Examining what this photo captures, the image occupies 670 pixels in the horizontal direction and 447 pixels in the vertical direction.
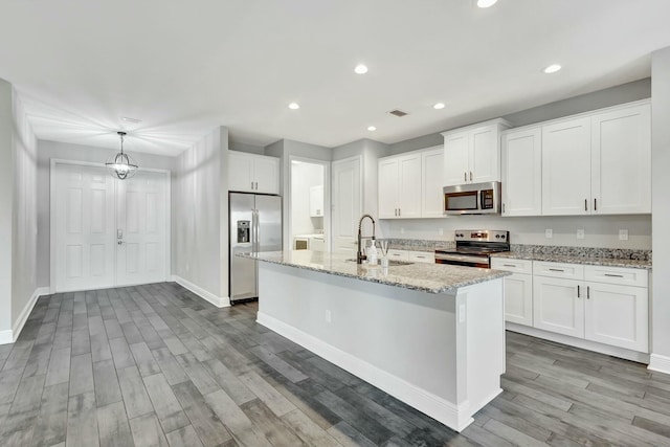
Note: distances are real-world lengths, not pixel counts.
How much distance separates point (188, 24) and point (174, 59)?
23.9 inches

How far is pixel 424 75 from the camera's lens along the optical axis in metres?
3.20

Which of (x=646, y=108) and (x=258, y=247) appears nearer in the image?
(x=646, y=108)

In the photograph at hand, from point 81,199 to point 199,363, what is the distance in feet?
16.2

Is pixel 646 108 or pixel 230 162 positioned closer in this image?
pixel 646 108

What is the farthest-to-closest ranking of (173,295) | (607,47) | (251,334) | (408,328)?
(173,295)
(251,334)
(607,47)
(408,328)

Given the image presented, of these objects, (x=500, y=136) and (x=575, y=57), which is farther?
(x=500, y=136)

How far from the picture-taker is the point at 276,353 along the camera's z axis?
3117mm

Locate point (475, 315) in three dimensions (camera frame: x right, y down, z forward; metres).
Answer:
(0.95, 0.62, 2.16)

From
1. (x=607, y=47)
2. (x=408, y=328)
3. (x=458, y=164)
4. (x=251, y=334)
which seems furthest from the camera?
(x=458, y=164)

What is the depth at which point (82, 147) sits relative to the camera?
19.4 feet

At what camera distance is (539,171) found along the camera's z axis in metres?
3.80

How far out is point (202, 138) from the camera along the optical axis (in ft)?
17.9

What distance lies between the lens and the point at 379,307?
251 centimetres

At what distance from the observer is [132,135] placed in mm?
5242

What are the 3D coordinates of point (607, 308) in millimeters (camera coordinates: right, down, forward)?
(2606, 810, 3076)

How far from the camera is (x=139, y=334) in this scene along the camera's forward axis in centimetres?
366

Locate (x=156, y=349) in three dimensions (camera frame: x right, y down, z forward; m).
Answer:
(-1.80, 1.27, 3.25)

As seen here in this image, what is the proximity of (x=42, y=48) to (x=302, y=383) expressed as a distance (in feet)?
11.4

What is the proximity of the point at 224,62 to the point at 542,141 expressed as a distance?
140 inches

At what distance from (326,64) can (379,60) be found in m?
0.49

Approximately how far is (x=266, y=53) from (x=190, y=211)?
4051mm

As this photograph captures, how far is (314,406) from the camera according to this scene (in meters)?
2.22
